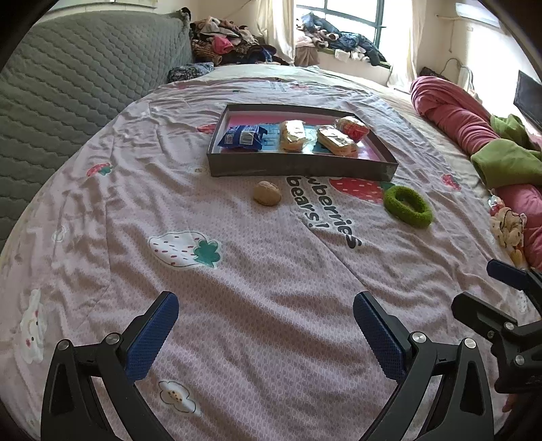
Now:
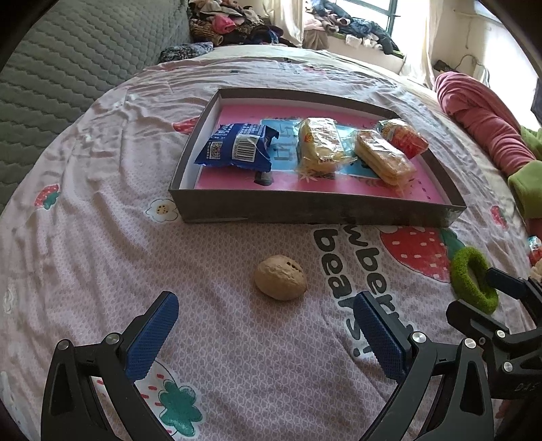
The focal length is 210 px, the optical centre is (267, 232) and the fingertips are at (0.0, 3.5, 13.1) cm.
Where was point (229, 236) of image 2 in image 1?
[239, 180]
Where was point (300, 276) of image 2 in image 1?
[277, 189]
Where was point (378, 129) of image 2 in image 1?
[335, 125]
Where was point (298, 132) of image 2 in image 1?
[280, 130]
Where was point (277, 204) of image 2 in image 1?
[265, 161]
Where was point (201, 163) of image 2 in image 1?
[221, 146]
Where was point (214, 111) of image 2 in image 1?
[225, 119]
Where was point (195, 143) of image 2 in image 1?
[216, 136]
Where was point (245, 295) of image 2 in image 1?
[248, 202]
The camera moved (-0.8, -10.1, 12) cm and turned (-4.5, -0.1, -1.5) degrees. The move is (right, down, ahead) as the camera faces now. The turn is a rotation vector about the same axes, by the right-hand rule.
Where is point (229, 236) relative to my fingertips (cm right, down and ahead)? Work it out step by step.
Same point in image 1: (239, 180)
Lens distortion: small
With the camera's turn undone = (239, 180) rotated by (4.5, 0.1, 1.5) degrees = (240, 161)
Disparity in y = 161 - 236 = -75 px
Pixels from centre = 161 - 232 = -71 px
Depth = (focal length * move down - pixels from centre * move ahead) / disparity = (210 * (-10.1) - (-71) * 12) / (-75) = (-2121 - (-852)) / (-75) = -1269 / (-75) = 16.9 cm
Right of the camera = (x - centre x) * depth / focal length = (229 - 267) * 16.9 / 210 = -3.1 cm
Down from the camera = (y - centre y) * depth / focal length = (236 - 232) * 16.9 / 210 = 0.3 cm
From the fingertips = (right, down, depth) - fingertips = (-3.1, 0.3, 16.9) - (0.0, 3.5, 13.1) = (-3.1, -3.2, 3.8) cm
Between the fingers? no
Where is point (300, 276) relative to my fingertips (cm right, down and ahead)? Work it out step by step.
Same point in image 1: (277, 189)
Lens distortion: small
With the camera's turn undone = (277, 189) rotated by (4.5, 0.1, 1.5) degrees = (279, 172)
Disparity in y = 172 - 276 = -104 px
Pixels from centre = 172 - 232 = -60 px
Depth = (focal length * move down - pixels from centre * move ahead) / disparity = (210 * (-10.1) - (-60) * 12) / (-104) = (-2121 - (-720)) / (-104) = -1401 / (-104) = 13.5 cm
Right of the camera = (x - centre x) * depth / focal length = (300 - 267) * 13.5 / 210 = 2.1 cm
Down from the camera = (y - centre y) * depth / focal length = (276 - 232) * 13.5 / 210 = 2.8 cm
From the fingertips = (right, down, depth) - fingertips = (2.1, 2.8, 13.5) - (0.0, 3.5, 13.1) = (2.1, -0.7, 0.4) cm
Between the fingers? maybe
